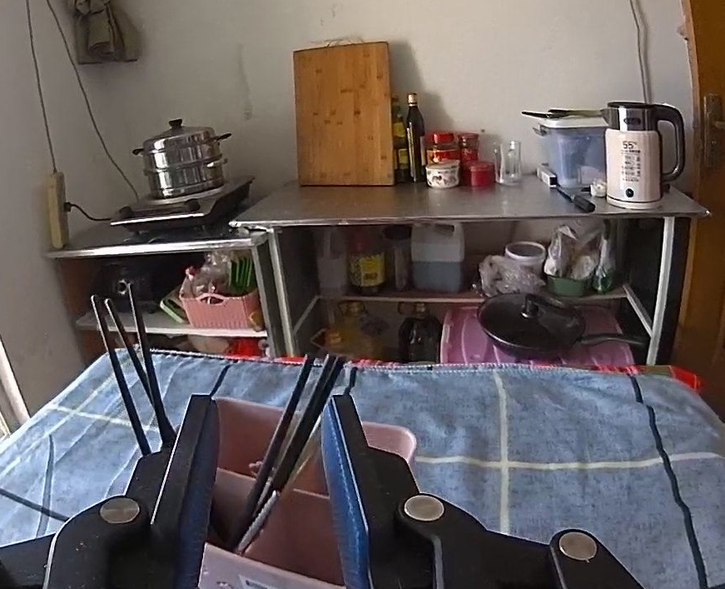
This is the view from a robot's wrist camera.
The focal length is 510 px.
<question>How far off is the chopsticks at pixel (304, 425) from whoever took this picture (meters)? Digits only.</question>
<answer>0.23</answer>
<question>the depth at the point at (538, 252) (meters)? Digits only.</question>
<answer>1.50</answer>
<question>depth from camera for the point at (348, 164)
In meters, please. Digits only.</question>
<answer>1.52</answer>
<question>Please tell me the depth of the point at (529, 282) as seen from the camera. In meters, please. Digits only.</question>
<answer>1.44</answer>
